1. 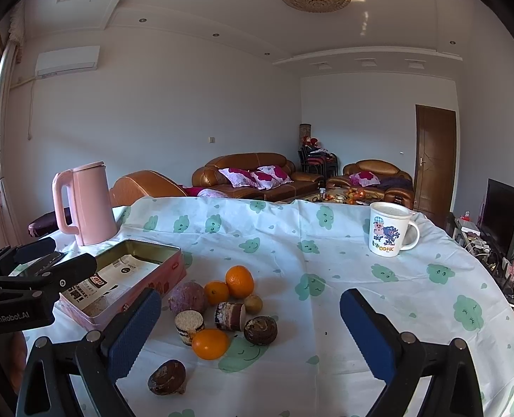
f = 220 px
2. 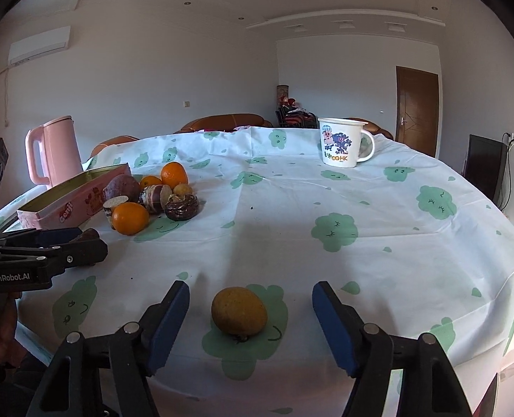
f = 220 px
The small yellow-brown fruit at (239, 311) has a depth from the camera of 0.3 ft.
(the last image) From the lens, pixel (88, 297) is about 0.4 ft away.
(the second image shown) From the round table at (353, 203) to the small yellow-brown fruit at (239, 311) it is 0.7 ft.
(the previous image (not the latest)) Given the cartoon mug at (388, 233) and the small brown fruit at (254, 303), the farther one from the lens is the cartoon mug.
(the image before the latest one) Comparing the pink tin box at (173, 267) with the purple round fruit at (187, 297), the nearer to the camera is the purple round fruit.
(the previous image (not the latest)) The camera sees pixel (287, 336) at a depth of 0.7 ft.
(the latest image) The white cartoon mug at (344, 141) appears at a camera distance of 1.3 ft.
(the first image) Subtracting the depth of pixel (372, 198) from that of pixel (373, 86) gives 3.9 ft.
